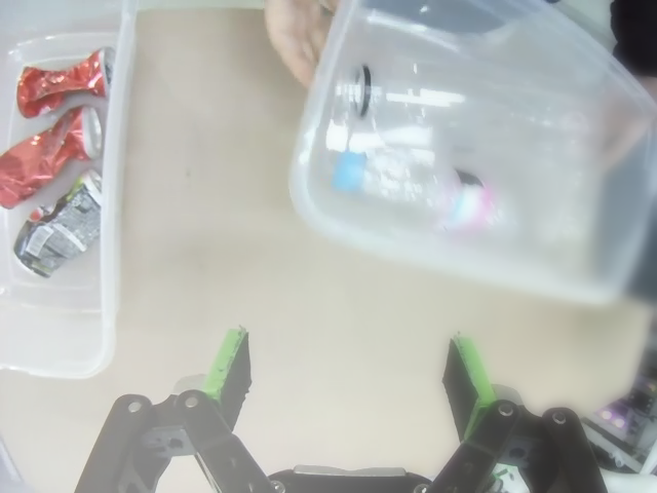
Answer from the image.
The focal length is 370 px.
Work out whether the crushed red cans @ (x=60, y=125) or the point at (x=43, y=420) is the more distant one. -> the point at (x=43, y=420)
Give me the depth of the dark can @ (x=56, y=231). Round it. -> approx. 27 centimeters
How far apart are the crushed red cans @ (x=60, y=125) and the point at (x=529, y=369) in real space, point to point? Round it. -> approx. 66 centimeters
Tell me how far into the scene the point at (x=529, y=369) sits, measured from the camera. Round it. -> approx. 49 centimeters
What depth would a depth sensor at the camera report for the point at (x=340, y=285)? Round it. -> approx. 39 centimeters
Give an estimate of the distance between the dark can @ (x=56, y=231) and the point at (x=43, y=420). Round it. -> approx. 26 centimeters
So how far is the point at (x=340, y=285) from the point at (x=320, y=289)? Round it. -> approx. 2 centimeters
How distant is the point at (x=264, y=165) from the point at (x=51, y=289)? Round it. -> approx. 26 centimeters
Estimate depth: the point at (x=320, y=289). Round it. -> approx. 38 centimeters
